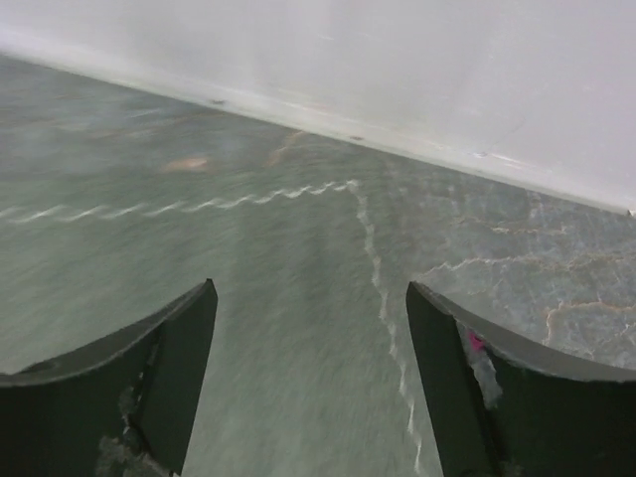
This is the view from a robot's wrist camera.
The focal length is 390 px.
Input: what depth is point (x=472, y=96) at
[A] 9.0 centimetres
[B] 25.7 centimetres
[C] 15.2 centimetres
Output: [B] 25.7 centimetres
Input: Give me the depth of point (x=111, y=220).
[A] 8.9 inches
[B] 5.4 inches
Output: [A] 8.9 inches
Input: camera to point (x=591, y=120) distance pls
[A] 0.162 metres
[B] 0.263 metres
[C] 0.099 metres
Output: [B] 0.263 metres
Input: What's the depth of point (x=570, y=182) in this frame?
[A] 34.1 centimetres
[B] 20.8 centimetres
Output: [A] 34.1 centimetres
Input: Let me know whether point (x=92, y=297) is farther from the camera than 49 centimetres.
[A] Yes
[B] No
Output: [B] No
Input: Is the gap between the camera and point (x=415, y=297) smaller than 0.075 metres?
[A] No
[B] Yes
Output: [A] No
